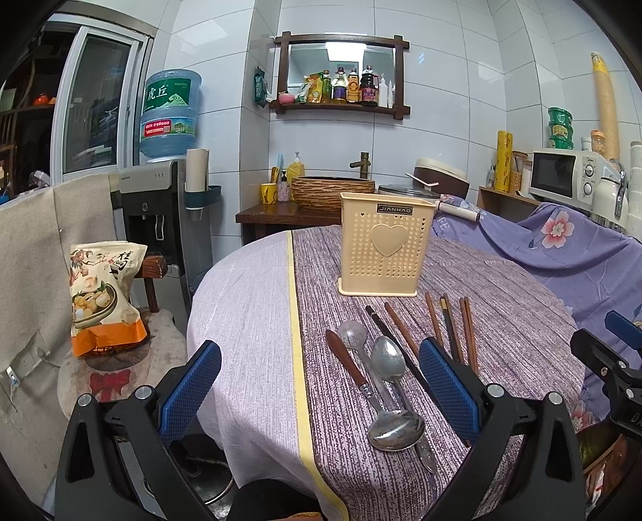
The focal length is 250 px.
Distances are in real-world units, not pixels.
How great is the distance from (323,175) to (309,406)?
4.283 ft

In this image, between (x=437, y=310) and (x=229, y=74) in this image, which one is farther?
(x=229, y=74)

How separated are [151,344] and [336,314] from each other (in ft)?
1.187

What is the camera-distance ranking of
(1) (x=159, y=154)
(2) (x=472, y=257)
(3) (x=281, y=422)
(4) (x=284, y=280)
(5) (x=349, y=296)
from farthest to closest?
1. (1) (x=159, y=154)
2. (2) (x=472, y=257)
3. (4) (x=284, y=280)
4. (5) (x=349, y=296)
5. (3) (x=281, y=422)

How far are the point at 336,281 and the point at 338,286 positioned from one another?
0.073 ft

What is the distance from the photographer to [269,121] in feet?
3.995

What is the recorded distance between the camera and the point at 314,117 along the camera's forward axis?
3.924 ft

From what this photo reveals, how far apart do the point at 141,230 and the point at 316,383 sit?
39.69 inches

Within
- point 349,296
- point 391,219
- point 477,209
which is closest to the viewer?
point 391,219

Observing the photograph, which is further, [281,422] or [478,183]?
[478,183]

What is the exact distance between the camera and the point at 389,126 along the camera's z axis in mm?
1173

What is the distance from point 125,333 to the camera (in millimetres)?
338

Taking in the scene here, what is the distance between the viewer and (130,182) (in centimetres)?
72.5

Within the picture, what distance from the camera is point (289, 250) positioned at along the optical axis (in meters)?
0.560

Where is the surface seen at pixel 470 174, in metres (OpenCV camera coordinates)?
(0.909, -0.579, 1.212)

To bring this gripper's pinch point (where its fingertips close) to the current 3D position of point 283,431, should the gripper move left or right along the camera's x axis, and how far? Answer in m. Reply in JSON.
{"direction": "left", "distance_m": 0.031}

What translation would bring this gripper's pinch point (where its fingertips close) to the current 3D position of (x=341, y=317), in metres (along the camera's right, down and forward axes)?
(0.029, 0.031, 0.204)

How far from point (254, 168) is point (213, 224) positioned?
346 millimetres

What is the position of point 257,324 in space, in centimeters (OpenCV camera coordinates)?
(-8.4, 7.2, 31.4)

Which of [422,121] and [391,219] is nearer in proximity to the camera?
[391,219]

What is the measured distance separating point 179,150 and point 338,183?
2.216ft

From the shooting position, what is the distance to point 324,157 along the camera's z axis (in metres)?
1.285

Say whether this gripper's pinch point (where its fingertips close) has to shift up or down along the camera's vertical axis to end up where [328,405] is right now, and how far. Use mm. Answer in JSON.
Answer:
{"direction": "down", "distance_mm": 89}

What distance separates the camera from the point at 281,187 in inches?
48.54

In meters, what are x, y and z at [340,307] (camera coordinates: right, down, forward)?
(0.030, 0.055, 0.360)

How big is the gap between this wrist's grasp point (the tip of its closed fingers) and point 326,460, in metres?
0.114

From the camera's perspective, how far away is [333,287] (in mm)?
415
